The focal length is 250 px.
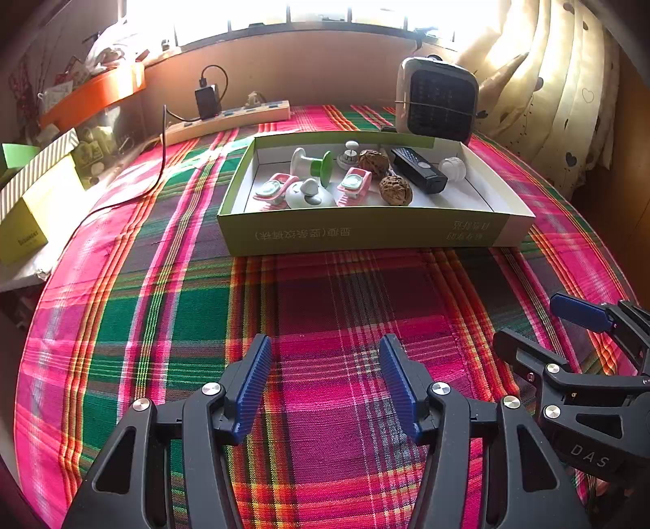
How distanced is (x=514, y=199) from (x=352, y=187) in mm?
150

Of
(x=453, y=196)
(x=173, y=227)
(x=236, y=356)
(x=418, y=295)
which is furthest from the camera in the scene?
(x=453, y=196)

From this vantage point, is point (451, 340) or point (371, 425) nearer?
point (371, 425)

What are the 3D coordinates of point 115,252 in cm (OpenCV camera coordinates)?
(-19.8, -2.3, 17.5)

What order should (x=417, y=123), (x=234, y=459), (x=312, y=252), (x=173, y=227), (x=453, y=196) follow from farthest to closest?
(x=417, y=123) → (x=453, y=196) → (x=173, y=227) → (x=312, y=252) → (x=234, y=459)

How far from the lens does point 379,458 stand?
0.089m

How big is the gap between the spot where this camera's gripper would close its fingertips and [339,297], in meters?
0.028

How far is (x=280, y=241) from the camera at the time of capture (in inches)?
6.07

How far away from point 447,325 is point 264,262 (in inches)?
4.77

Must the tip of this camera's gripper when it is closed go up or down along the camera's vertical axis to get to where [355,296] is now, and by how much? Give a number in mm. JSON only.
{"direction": "up", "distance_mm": 23}

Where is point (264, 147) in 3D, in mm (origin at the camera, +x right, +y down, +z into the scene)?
(-65, -137, 236)

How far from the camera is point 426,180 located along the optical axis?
7.87 inches

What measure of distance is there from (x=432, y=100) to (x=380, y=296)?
0.285m

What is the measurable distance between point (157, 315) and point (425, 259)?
186 millimetres

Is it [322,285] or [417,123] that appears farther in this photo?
[417,123]

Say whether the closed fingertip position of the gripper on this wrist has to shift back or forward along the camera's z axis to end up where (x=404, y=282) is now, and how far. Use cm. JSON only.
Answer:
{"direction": "forward", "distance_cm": 2.2}

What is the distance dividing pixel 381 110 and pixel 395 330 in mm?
511

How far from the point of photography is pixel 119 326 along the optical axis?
12.9cm

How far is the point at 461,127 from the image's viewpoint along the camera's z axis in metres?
0.264

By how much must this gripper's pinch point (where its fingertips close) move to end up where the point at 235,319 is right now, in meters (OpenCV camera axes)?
(-0.051, -0.010, 0.005)

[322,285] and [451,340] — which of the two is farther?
[322,285]

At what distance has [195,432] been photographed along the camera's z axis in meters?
0.053

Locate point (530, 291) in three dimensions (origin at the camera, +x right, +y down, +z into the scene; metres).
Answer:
(0.160, 0.011, 0.146)

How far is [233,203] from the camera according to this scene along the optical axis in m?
0.164

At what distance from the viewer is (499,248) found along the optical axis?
0.173 metres

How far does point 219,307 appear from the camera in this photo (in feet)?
0.463

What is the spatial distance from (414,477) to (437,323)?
0.086 meters
